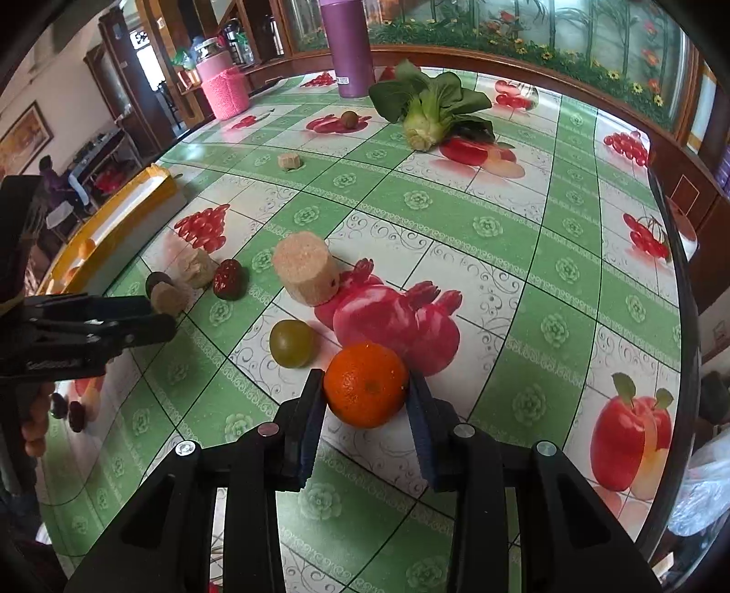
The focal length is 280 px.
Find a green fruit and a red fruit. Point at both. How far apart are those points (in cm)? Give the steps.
Green fruit: at (292, 340), depth ≈ 13.7 cm
Red fruit: at (432, 353), depth ≈ 14.3 cm
Gap across the image ≈ 7.2 cm
Depth gap = 14.3 - 13.7 = 0.6 cm
Distance = √(gap across the image² + depth gap²) = √(7.2² + 0.6²) = 7.2 cm
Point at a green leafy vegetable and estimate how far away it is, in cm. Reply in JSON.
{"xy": [434, 107], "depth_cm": 22.1}
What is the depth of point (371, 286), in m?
0.17
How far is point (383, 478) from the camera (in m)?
0.12
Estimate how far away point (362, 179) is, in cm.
22.6
